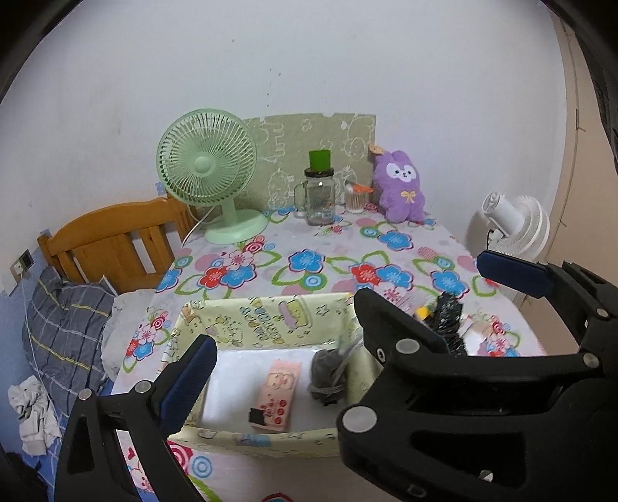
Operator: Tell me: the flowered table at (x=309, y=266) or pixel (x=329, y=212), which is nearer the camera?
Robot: flowered table at (x=309, y=266)
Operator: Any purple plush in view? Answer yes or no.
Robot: yes
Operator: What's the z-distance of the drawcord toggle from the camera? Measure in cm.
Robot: no drawcord toggle in view
